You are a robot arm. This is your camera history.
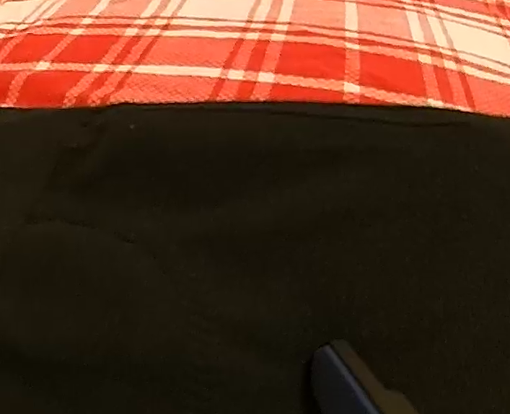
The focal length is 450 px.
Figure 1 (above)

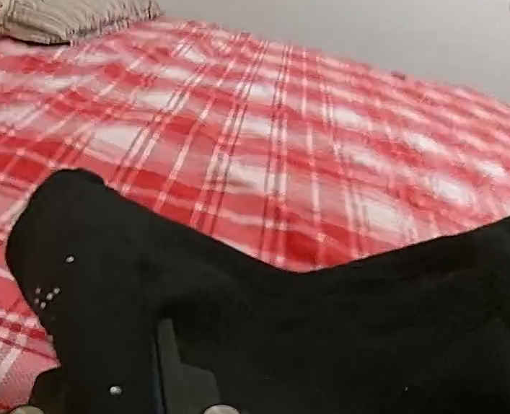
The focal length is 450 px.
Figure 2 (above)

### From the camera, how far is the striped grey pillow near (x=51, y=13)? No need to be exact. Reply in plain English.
I'd say 78 centimetres.

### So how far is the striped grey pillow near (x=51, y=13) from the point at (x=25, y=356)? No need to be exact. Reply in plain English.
Straight line: 80 centimetres.

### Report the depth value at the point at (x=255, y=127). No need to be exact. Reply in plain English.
59 centimetres.

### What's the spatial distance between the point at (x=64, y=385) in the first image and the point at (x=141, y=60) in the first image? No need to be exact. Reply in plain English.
approx 16 centimetres

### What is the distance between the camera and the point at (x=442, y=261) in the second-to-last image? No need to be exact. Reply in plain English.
Estimated at 12 centimetres.

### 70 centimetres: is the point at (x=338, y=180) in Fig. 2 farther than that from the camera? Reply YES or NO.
NO

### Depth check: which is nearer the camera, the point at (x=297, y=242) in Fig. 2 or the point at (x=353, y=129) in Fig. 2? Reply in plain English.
The point at (x=297, y=242) in Fig. 2 is nearer the lens.

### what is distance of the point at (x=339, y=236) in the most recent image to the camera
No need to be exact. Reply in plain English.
Estimated at 42 centimetres.

